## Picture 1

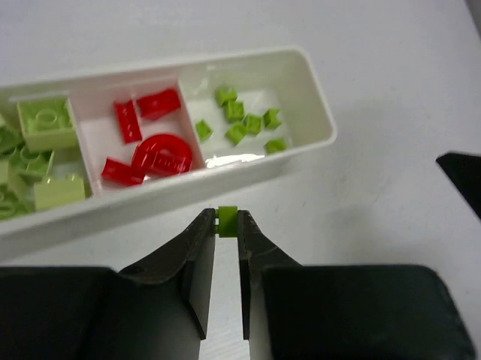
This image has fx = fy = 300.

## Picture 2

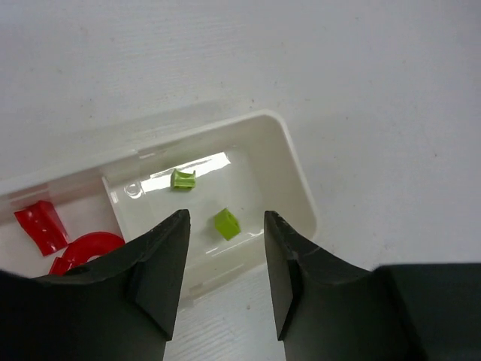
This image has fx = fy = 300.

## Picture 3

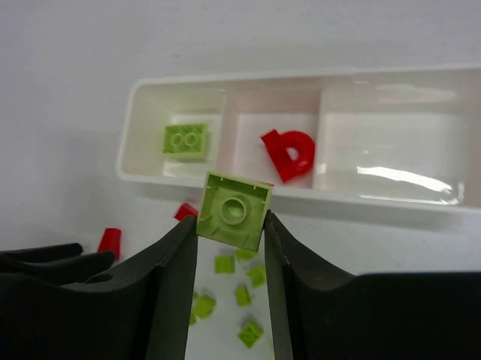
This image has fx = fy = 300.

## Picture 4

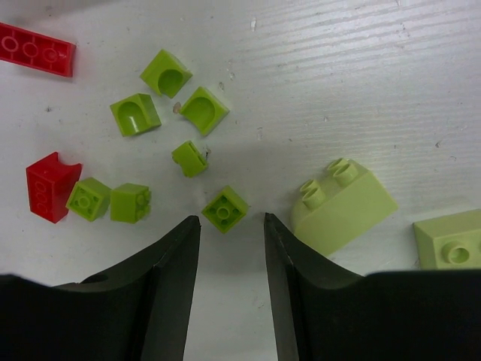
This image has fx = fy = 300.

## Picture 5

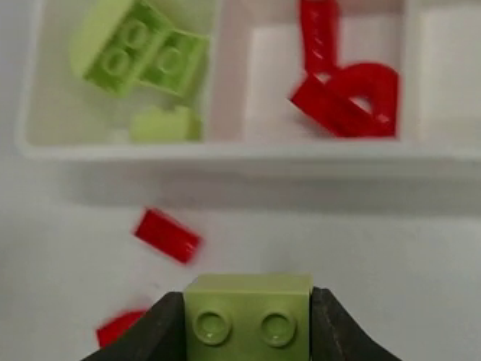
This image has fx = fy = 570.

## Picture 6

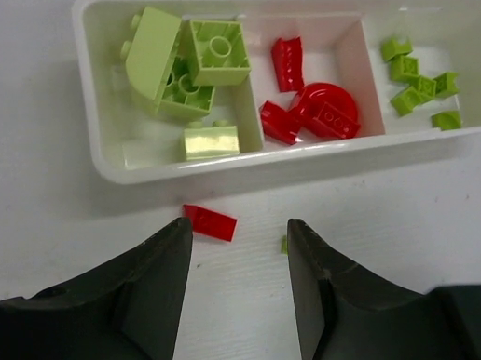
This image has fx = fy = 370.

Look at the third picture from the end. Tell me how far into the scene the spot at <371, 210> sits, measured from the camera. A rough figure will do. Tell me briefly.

11 centimeters.

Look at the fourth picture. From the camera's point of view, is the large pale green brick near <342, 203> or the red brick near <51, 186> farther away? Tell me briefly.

That's the red brick.

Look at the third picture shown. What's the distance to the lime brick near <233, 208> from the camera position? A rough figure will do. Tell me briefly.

Roughly 15 centimeters.

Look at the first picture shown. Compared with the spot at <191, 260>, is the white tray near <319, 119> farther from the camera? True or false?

True

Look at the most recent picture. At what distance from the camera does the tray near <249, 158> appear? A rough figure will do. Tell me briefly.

Around 19 centimeters.

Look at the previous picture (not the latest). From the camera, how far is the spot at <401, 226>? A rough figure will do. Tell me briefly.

Its depth is about 25 centimeters.

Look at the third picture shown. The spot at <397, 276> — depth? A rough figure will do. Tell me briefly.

Somewhere near 3 centimeters.

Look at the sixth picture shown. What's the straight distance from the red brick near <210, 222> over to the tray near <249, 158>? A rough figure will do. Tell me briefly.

Estimated: 6 centimeters.

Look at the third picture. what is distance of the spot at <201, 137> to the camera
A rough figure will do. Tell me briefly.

29 centimeters, roughly.

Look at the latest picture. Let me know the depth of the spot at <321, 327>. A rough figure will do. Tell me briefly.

About 8 centimeters.

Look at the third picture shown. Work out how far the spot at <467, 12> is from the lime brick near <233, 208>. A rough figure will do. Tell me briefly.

Close to 27 centimeters.

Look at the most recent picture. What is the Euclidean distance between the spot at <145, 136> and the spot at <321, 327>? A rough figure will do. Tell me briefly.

Best guess: 19 centimeters.

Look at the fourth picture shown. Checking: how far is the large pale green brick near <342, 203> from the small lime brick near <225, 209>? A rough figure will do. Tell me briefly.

That's roughly 6 centimeters.

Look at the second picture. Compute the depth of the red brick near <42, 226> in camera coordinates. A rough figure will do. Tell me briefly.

It's about 18 centimeters away.

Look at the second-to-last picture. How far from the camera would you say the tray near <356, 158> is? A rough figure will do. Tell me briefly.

Roughly 21 centimeters.

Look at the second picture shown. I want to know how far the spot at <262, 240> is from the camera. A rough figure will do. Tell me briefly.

The camera is 25 centimeters from the spot at <262, 240>.

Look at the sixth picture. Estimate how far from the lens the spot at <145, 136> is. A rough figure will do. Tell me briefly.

It's 24 centimeters away.

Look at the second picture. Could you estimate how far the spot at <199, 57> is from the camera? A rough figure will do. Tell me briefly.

25 centimeters from the camera.

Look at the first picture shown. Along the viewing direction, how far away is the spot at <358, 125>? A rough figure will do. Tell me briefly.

It's 35 centimeters away.

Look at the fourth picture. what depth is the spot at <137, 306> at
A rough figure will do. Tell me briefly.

It's roughly 6 centimeters from the lens.

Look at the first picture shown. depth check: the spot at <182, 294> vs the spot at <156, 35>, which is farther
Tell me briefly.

The spot at <156, 35> is the more distant one.

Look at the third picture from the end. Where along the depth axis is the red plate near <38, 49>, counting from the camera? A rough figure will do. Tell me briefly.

Depth: 13 centimeters.

